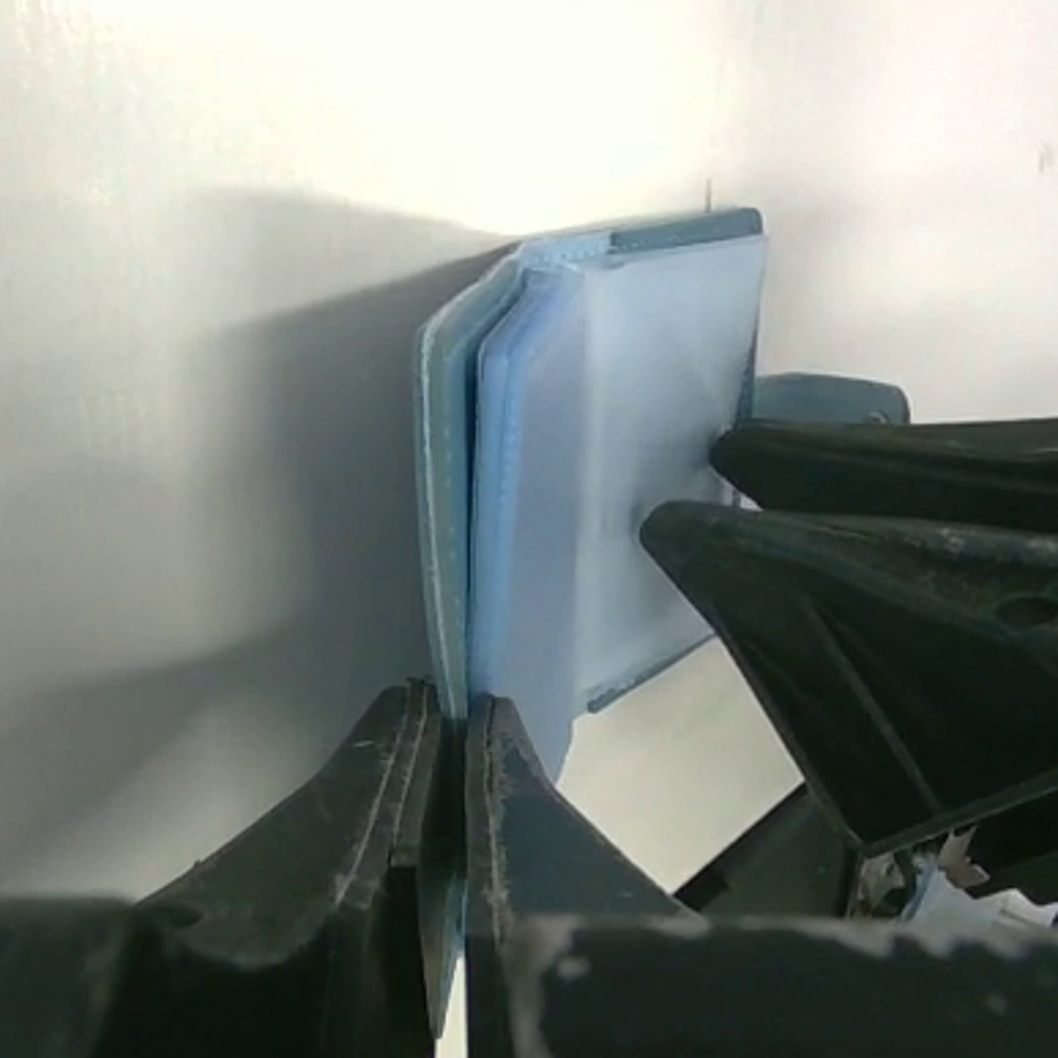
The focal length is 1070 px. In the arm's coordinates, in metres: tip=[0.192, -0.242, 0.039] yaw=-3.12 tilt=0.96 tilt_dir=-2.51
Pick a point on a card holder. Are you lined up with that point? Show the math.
Card holder: at (602, 444)
Where the gripper would land if lowered vertically: (302, 637)
Gap right in the picture ≈ 0.071 m
Gap up in the picture ≈ 0.017 m
Picture right, in the arm's axes = (cos(yaw), sin(yaw)) = (cos(-3.12), sin(-3.12)) = (-1.000, -0.022)
Picture up, in the arm's axes = (-sin(yaw), cos(yaw)) = (0.022, -1.000)
Move = gap right * picture right + gap up * picture up = 0.071 * (-1.000, -0.022) + 0.017 * (0.022, -1.000) = (-0.071, -0.019) m
Goal = tip + move = (0.192, -0.242) + (-0.071, -0.019) = (0.121, -0.261) m
Distance to move = sqrt((-0.071)^2 + (-0.019)^2) = 0.073 m
Lined up (within 0.02 m)? 0.073 >= 0.02, so no
